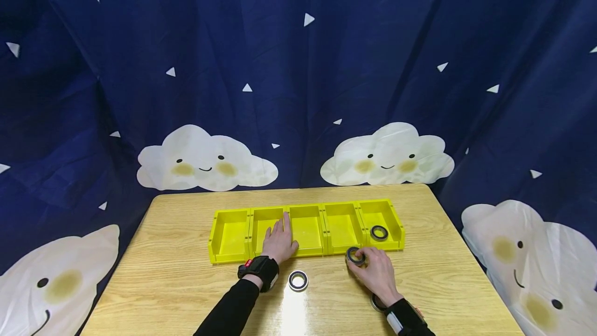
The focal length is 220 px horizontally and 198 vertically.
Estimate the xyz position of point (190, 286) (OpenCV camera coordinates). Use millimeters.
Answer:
(-273, 341, 578)

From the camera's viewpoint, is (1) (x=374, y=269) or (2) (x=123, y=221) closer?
(1) (x=374, y=269)

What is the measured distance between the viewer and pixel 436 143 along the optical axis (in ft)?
2.23

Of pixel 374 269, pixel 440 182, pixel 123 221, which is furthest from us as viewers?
pixel 440 182

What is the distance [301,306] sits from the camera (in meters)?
0.54

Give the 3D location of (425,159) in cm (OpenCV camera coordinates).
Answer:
(42.7, -3.0, 73.5)

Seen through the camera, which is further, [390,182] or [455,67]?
[390,182]

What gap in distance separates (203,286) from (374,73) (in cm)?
72.1

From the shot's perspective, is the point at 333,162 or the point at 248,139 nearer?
the point at 248,139

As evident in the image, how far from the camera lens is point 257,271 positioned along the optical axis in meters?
0.45

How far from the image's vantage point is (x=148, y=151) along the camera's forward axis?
2.101 feet

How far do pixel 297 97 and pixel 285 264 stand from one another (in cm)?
49.3

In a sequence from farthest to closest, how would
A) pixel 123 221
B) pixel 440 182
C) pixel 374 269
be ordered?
pixel 440 182, pixel 123 221, pixel 374 269

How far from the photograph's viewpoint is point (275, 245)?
537 millimetres

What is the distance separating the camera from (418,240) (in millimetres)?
646

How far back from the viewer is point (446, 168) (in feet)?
2.55

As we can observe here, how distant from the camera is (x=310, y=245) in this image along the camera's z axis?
0.66 m

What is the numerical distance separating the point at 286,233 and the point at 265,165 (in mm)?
252

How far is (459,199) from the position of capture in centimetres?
69.6

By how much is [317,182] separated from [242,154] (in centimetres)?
28.7

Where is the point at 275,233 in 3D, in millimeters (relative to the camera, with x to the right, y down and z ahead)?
(-56, 196, 599)

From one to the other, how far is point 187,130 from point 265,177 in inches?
11.30

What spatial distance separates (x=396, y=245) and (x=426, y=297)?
14.0 cm
